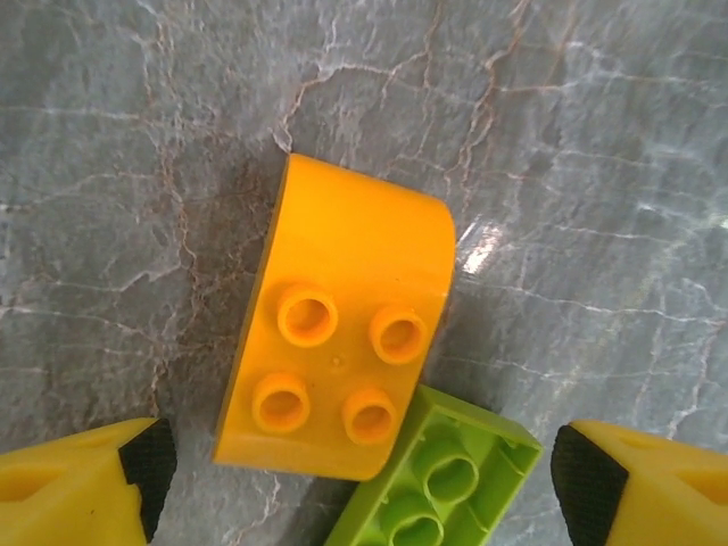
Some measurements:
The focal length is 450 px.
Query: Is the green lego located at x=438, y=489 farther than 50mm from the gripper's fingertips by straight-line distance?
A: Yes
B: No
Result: B
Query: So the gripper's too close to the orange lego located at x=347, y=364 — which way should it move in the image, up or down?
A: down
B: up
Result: A
